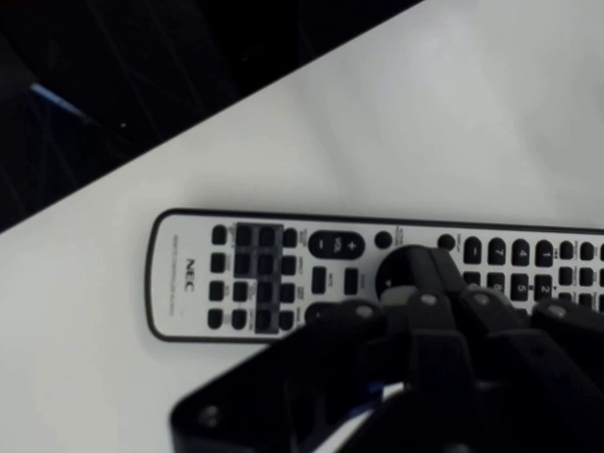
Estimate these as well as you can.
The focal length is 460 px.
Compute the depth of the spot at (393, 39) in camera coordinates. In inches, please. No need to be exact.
It's about 8 inches away.
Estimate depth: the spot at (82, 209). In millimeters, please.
201 millimeters from the camera.
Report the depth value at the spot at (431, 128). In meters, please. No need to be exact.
About 0.21 meters from the camera.
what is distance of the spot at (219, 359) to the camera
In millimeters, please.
That's 201 millimeters.
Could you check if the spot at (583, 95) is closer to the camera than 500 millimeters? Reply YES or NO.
YES
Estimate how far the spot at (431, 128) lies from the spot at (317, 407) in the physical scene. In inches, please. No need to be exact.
Looks like 6 inches.
